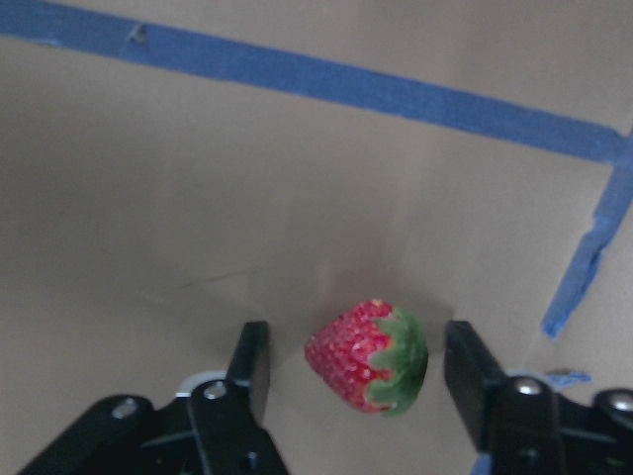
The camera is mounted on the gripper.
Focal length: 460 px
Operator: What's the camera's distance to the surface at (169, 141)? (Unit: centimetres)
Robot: 12.3 cm
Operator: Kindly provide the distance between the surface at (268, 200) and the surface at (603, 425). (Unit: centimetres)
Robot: 9.6 cm
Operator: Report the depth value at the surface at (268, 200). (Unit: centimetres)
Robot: 13.0 cm
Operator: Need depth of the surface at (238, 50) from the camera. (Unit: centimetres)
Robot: 11.5 cm
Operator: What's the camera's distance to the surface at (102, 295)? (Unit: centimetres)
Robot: 13.9 cm
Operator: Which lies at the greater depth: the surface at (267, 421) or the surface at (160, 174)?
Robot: the surface at (267, 421)
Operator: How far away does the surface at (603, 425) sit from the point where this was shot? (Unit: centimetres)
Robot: 9.8 cm
